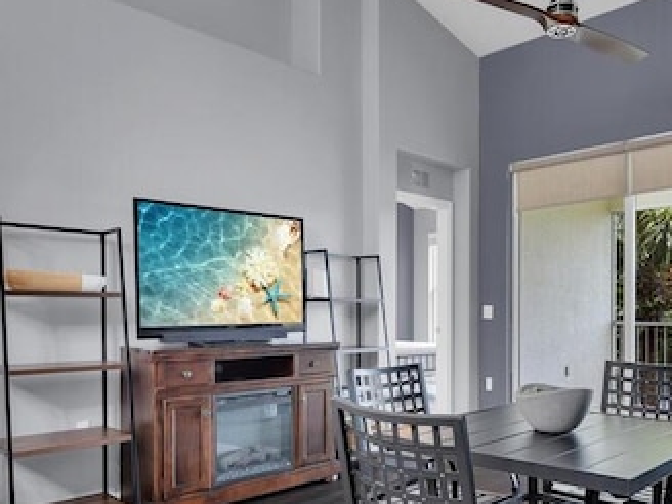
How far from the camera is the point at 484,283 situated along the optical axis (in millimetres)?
5833

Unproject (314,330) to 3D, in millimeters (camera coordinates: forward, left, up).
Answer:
(4957, 146, -619)

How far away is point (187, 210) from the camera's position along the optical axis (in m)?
4.20

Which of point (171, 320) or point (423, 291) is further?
point (423, 291)

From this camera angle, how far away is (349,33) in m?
5.31

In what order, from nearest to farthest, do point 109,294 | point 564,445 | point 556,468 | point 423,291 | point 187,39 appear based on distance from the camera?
point 556,468 < point 564,445 < point 109,294 < point 187,39 < point 423,291

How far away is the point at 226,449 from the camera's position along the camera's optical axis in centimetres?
379

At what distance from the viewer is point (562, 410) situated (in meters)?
2.08

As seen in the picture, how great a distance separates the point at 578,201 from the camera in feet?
17.0

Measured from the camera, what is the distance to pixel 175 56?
14.2 feet

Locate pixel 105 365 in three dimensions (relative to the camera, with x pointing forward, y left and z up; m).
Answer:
(3.54, 1.19, -0.62)

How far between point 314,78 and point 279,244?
1.34 metres

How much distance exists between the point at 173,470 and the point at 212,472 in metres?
0.24

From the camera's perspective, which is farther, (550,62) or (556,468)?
(550,62)

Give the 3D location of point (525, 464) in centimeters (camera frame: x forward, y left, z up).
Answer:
(173, -54, -61)

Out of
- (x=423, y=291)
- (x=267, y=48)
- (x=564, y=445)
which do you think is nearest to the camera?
(x=564, y=445)

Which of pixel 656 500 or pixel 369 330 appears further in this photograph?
pixel 369 330

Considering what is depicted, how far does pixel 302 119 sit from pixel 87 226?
5.83ft

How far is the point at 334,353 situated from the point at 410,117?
2.20 meters

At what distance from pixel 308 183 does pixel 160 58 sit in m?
1.29

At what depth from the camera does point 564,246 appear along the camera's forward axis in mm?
5464

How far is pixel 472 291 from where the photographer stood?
5865mm

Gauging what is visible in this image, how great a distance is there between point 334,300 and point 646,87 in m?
2.83
